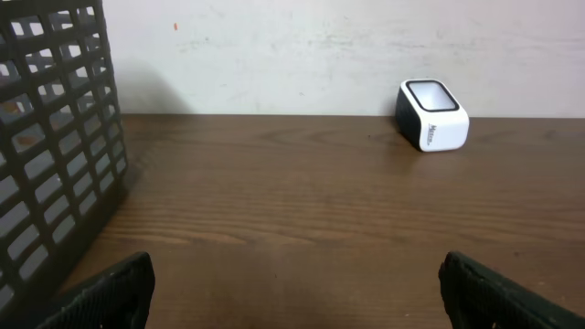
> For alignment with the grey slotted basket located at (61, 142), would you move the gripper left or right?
left
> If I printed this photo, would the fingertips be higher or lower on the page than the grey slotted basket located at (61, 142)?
lower
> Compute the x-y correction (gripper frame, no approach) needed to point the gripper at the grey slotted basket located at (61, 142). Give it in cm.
20.6 to the left and 2.4 down
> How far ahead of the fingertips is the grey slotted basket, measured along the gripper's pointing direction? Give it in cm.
17.2
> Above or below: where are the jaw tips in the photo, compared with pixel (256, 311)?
above
